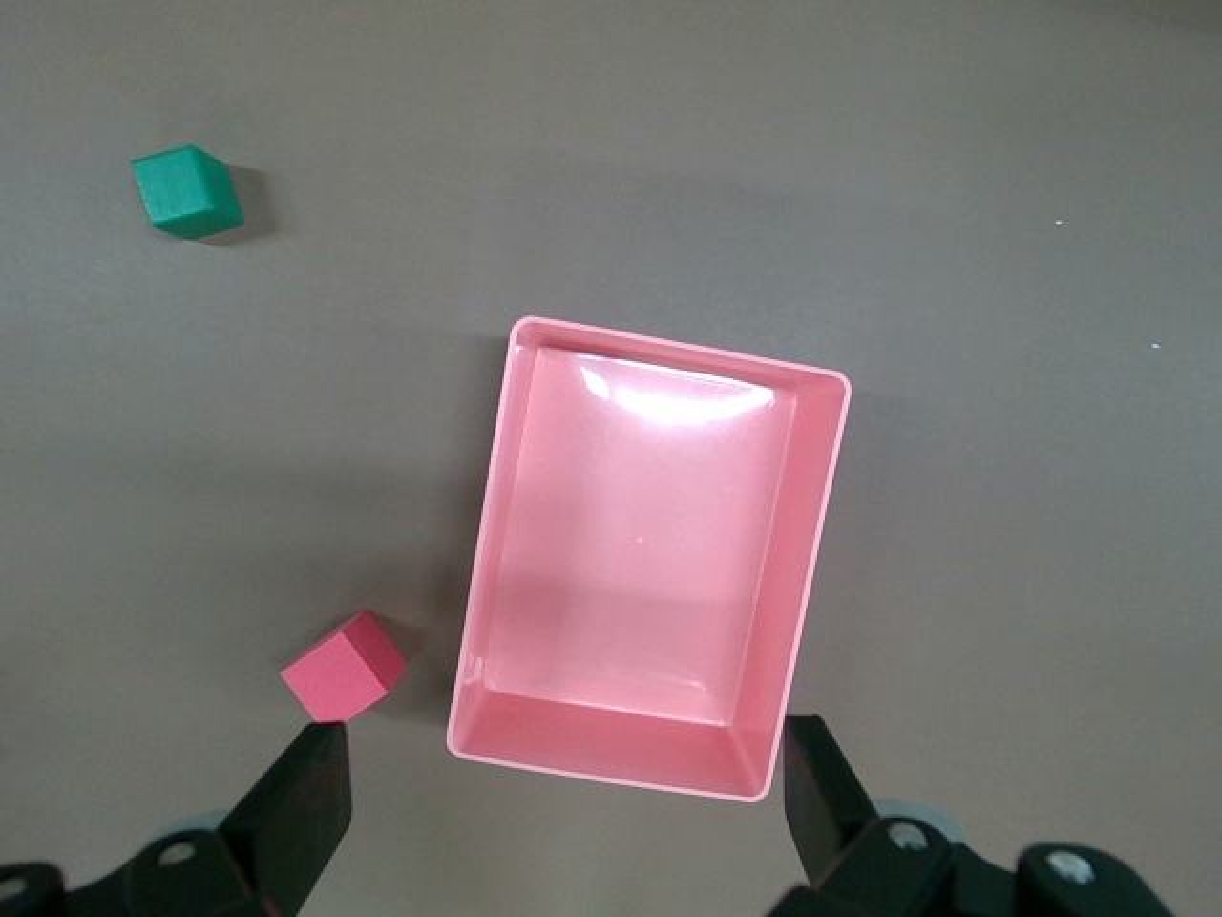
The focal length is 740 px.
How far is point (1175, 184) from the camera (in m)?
0.601
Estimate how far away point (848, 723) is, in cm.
64.2
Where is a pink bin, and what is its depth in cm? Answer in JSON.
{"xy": [659, 476], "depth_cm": 61.4}
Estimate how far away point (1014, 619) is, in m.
0.636
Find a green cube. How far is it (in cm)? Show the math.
Location: (184, 182)
Endpoints: (173, 149), (202, 236)
Size in the image = √((202 − 173)² + (236 − 149)²) = 92 px
True size ≈ 6.5 cm
Depth = focal length × true size ÷ size in the image = 740 × 6.5 ÷ 92 = 52.3 cm
